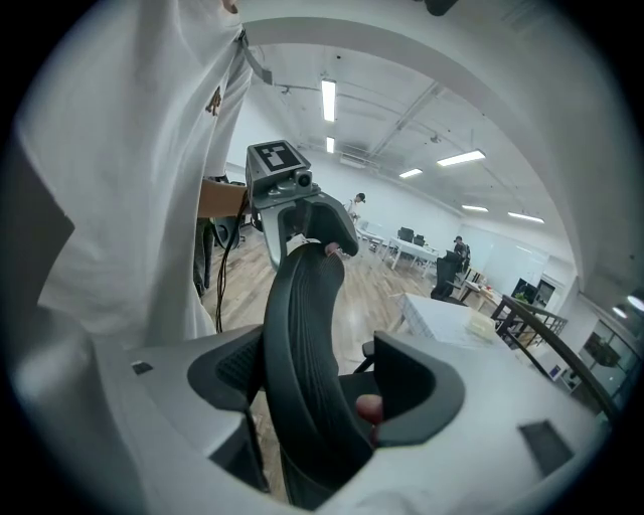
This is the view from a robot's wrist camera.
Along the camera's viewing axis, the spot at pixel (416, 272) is 480.4 cm out.
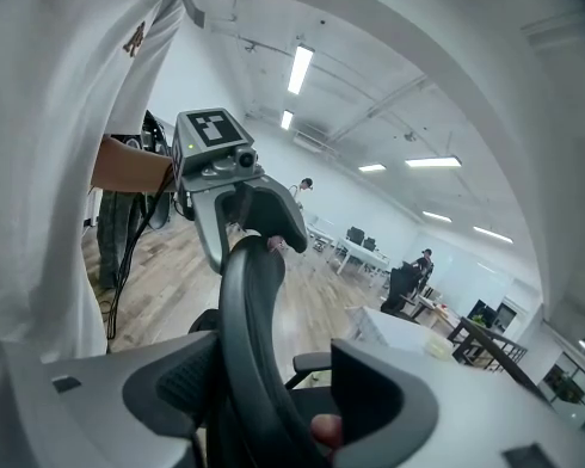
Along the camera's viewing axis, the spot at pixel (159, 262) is 185.3 cm out.
